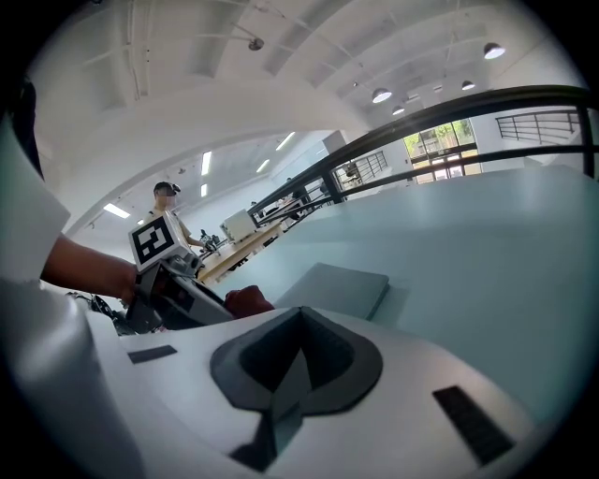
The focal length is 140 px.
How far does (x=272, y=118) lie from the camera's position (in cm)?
228.8

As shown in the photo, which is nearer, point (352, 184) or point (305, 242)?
point (305, 242)

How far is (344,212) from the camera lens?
0.560 meters

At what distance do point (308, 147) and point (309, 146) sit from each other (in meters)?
0.058

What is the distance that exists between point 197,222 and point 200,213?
383 millimetres

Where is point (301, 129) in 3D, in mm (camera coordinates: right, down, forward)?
(33, -2484, 2738)

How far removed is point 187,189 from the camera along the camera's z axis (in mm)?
4470

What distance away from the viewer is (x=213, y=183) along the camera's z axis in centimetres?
523.1

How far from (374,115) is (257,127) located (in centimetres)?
545.0

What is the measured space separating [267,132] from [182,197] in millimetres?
4693

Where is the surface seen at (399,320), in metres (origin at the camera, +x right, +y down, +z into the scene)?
(0.107, 0.088, 0.123)

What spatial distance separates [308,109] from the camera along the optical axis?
2.849 metres

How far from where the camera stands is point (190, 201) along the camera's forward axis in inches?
197.31

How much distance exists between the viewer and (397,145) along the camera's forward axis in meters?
4.765

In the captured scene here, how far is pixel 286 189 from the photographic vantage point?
43.80 inches

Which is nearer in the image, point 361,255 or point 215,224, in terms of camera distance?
point 361,255

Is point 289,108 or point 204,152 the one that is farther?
point 289,108

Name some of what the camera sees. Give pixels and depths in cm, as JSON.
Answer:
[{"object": "notebook", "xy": [331, 285], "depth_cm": 21.4}, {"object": "cloth", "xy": [245, 299], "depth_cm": 17.4}]
